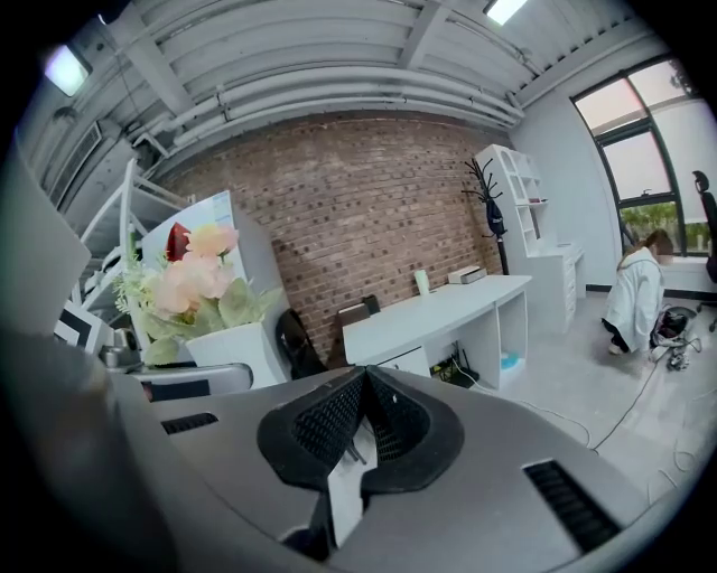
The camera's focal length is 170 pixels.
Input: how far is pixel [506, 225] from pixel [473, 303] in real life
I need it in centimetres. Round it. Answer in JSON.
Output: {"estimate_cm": 121}
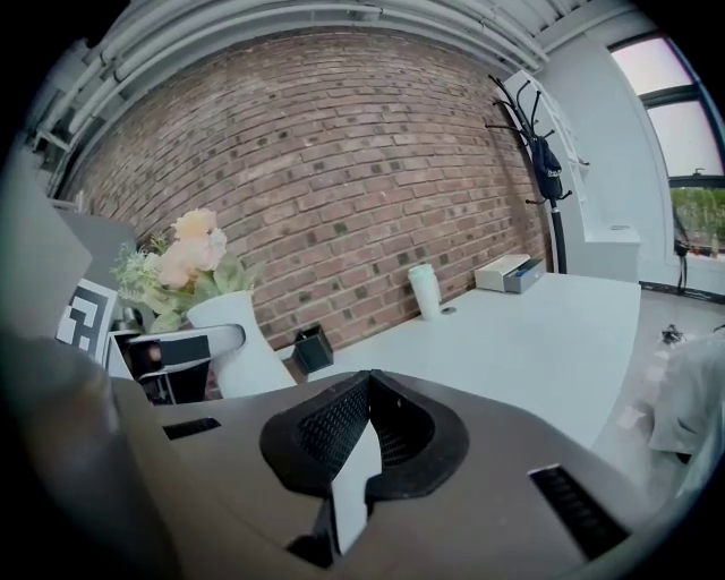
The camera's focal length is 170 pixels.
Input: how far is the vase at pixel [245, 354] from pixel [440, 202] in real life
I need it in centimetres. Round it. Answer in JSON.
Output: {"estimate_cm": 78}
